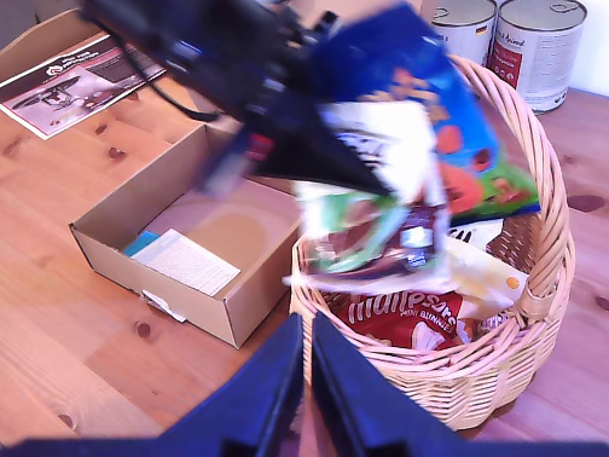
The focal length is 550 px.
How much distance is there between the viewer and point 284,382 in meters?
0.096

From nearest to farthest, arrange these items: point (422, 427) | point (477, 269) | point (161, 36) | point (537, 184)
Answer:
point (422, 427) → point (161, 36) → point (537, 184) → point (477, 269)

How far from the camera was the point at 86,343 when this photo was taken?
0.515m

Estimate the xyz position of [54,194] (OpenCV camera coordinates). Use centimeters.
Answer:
(-31.2, -4.3, 68.3)

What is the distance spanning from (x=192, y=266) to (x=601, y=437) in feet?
1.272

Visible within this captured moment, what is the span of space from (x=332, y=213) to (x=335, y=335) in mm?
210

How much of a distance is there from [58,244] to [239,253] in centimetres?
21.2

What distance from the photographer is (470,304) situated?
41.1 cm

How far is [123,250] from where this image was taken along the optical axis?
0.595m

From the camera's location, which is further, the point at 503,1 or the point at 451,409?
the point at 503,1

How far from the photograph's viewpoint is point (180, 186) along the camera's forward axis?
646mm

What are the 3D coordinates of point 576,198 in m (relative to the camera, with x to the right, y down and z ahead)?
(0.296, -0.032, 0.599)

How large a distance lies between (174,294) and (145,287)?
0.046m

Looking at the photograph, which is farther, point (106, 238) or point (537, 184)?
point (106, 238)

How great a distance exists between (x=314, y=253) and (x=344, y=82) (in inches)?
4.03

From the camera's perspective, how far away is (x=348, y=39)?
0.294 m

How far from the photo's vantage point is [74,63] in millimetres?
942

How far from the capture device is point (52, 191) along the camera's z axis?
688mm

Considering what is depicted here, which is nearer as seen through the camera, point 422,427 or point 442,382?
point 422,427

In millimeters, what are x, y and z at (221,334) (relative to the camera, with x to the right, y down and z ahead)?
(-74, 95, 492)

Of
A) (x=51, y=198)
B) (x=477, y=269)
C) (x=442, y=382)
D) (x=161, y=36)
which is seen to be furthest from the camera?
(x=51, y=198)

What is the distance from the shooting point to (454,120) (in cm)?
29.1

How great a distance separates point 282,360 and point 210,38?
20.7cm
